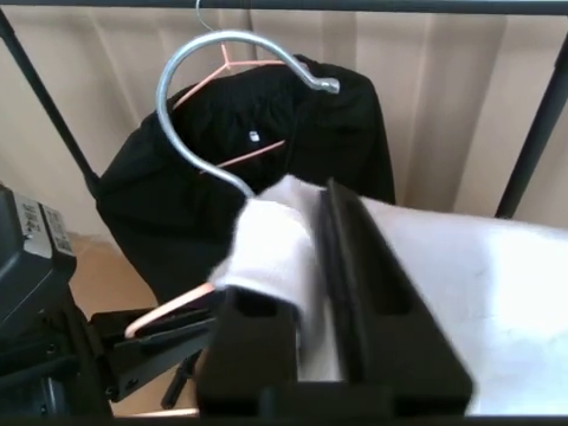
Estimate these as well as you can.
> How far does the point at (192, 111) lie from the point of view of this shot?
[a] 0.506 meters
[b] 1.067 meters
[a] 0.506 meters
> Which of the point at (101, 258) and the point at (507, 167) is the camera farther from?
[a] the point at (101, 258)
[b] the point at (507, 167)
[a] the point at (101, 258)
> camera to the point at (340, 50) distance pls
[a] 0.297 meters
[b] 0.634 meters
[b] 0.634 meters
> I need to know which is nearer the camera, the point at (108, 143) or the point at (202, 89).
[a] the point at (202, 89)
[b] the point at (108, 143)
[a] the point at (202, 89)
